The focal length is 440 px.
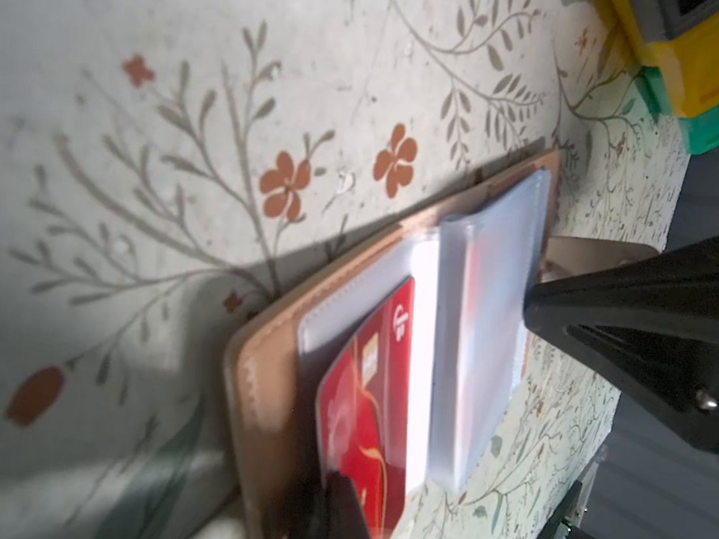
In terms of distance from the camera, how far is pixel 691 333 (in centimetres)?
14.5

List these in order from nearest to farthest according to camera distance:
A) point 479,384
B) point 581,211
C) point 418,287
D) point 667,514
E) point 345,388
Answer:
1. point 345,388
2. point 418,287
3. point 479,384
4. point 581,211
5. point 667,514

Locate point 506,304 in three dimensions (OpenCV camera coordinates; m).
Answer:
(0.048, 0.011, 0.150)

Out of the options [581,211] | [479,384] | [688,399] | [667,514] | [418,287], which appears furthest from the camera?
[667,514]

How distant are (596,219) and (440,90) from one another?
0.214m

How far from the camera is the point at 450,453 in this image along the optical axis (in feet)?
0.460

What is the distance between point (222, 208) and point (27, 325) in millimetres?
32

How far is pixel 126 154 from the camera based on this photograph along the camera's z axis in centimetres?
5.7

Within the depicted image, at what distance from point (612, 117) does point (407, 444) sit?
216mm

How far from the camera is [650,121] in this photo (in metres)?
0.337

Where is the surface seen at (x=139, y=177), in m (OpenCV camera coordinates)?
(-0.031, -0.012, 0.059)

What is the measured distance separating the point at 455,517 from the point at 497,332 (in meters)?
0.113

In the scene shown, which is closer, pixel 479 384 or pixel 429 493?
pixel 479 384

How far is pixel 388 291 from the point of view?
0.341 feet

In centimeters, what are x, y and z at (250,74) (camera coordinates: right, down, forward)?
(-1.8, -3.0, 6.9)

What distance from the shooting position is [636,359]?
173 millimetres

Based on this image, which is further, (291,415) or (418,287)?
(418,287)

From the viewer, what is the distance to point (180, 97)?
61 mm

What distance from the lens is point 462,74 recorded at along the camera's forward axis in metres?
0.120

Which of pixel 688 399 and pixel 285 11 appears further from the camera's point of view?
pixel 688 399

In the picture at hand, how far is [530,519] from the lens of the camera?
0.374 metres

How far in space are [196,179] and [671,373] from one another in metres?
0.181
